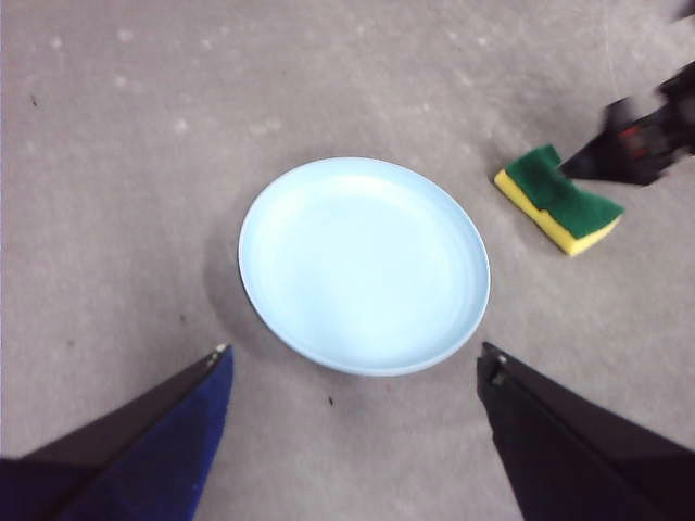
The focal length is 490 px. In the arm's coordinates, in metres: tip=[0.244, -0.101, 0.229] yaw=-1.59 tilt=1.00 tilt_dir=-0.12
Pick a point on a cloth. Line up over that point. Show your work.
Cloth: at (558, 200)
Spot straight below the gripper: (304, 510)
Gap right in the image ≈ 0.214 m
Gap up in the image ≈ 0.255 m
Image right, in the arm's axes = (cos(yaw), sin(yaw)) = (cos(-1.59), sin(-1.59)) = (-0.019, -1.000)
Image up, in the arm's axes = (-sin(yaw), cos(yaw)) = (1.000, -0.019)
Move = gap right · image right + gap up · image up = 0.214 · (-0.019, -1.000) + 0.255 · (1.000, -0.019) = (0.251, -0.219) m
Target = tip + move = (0.244, -0.101) + (0.251, -0.219) = (0.495, -0.320) m
Length of the move = √(0.251² + (-0.219)²) = 0.333 m
Lined up before moving (within 0.02 m)? 0.333 ≥ 0.02, so no
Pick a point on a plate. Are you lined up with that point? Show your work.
Plate: at (364, 264)
Spot straight below the gripper: (304, 510)
Gap right in the image ≈ 0.037 m
Gap up in the image ≈ 0.183 m
Image right, in the arm's axes = (cos(yaw), sin(yaw)) = (cos(-1.59), sin(-1.59)) = (-0.019, -1.000)
Image up, in the arm's axes = (-sin(yaw), cos(yaw)) = (1.000, -0.019)
Move = gap right · image right + gap up · image up = 0.037 · (-0.019, -1.000) + 0.183 · (1.000, -0.019) = (0.182, -0.040) m
Target = tip + move = (0.244, -0.101) + (0.182, -0.040) = (0.426, -0.141) m
Length of the move = √(0.182² + (-0.040)²) = 0.186 m
Lined up (within 0.02 m)? 0.186 ≥ 0.02, so no
